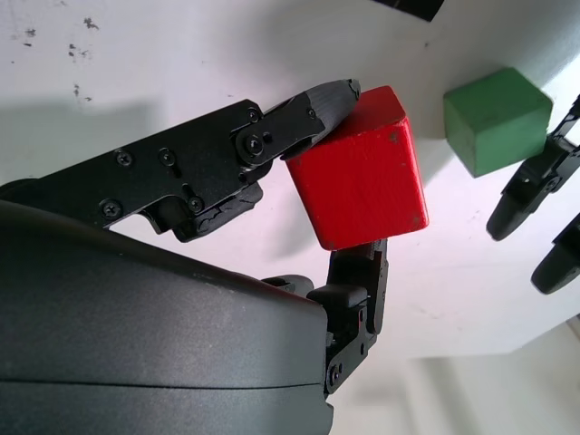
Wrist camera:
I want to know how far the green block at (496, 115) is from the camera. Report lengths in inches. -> 8.5 in.
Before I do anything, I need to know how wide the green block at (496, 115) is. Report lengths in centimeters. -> 6.8 cm.
